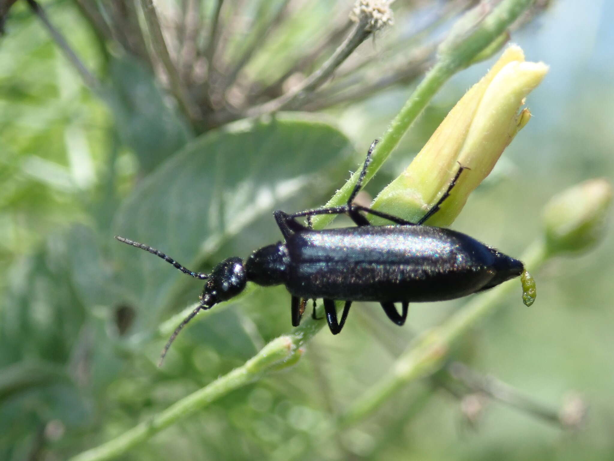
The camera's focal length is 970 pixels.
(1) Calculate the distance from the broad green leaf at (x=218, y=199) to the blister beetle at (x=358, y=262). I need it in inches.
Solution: approx. 0.3 inches
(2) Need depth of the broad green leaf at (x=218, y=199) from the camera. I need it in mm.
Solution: approx. 42 millimetres
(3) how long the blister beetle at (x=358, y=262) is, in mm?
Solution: approx. 18 millimetres
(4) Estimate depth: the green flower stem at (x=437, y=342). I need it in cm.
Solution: approx. 4.6 centimetres
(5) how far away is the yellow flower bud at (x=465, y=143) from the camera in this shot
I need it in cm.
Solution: approx. 3.5 centimetres
